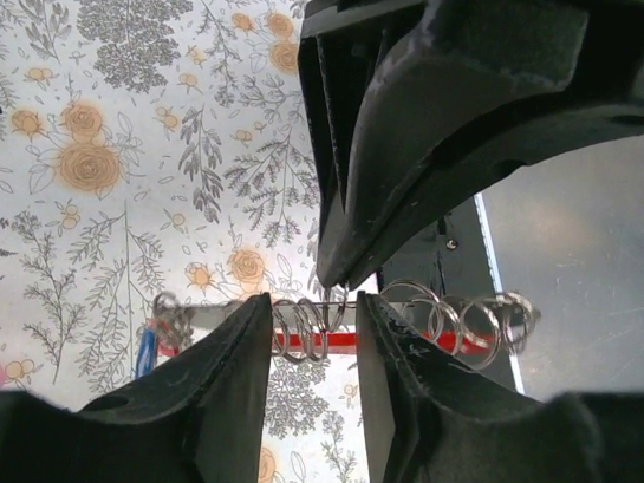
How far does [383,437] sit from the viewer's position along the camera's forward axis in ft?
0.286

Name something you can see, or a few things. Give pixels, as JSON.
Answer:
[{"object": "keyring", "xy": [457, 325]}, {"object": "blue tag", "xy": [145, 352]}]

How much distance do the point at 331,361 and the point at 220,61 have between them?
0.938 feet

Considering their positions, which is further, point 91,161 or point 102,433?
point 91,161

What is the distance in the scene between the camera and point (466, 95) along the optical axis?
7.7 cm

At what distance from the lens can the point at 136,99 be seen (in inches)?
16.50

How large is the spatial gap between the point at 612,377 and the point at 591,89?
518mm

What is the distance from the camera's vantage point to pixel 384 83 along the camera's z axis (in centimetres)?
8.1

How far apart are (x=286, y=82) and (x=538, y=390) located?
0.371 m

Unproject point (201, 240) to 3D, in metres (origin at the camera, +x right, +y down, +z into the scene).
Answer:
(-0.094, -0.001, 0.397)

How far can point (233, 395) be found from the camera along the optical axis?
0.084m

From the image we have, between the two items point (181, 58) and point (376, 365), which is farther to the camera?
point (181, 58)

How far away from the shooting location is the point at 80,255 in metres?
0.360

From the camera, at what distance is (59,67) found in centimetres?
40.4

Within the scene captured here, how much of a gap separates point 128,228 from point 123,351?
9.1 cm

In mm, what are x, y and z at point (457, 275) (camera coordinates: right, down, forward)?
(126, 32, 473)

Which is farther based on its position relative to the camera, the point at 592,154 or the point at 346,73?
the point at 592,154

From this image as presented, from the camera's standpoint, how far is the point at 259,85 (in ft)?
1.547
